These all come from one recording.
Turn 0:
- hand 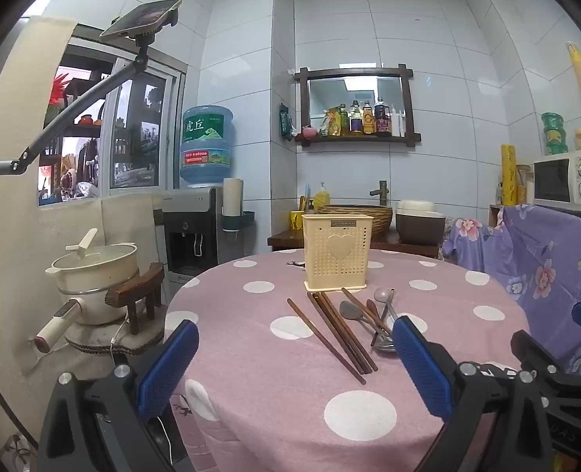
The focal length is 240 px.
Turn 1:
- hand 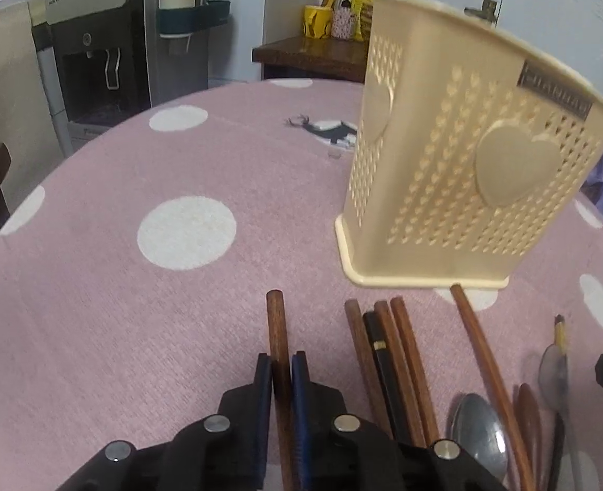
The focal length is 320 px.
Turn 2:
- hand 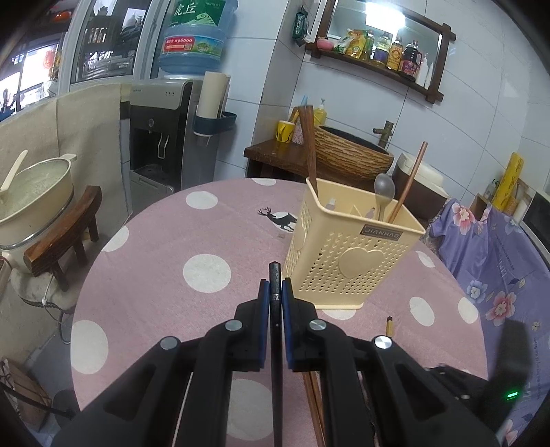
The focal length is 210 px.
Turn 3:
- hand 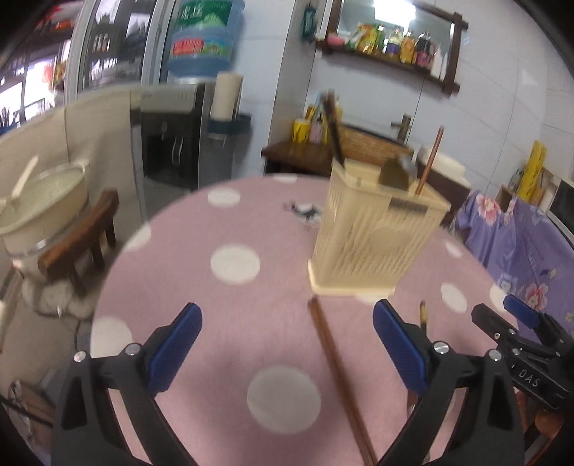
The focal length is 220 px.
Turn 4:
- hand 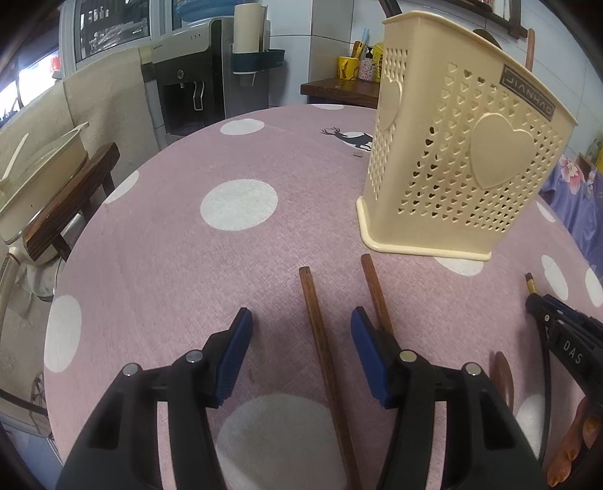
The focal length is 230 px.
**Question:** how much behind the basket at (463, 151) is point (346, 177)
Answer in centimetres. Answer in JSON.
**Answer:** {"estimate_cm": 13.4}

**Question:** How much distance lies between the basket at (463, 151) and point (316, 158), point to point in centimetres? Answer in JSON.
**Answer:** {"estimate_cm": 17.9}

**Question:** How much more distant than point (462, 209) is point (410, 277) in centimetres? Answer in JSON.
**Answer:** {"estimate_cm": 2.4}

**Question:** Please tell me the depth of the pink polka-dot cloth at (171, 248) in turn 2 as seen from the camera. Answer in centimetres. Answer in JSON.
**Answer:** {"estimate_cm": 30.2}

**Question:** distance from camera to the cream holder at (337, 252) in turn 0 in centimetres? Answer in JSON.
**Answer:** {"estimate_cm": 48.2}

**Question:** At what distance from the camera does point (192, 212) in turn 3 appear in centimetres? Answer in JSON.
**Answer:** {"estimate_cm": 38.3}

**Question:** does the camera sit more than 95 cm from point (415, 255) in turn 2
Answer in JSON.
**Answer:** {"estimate": false}

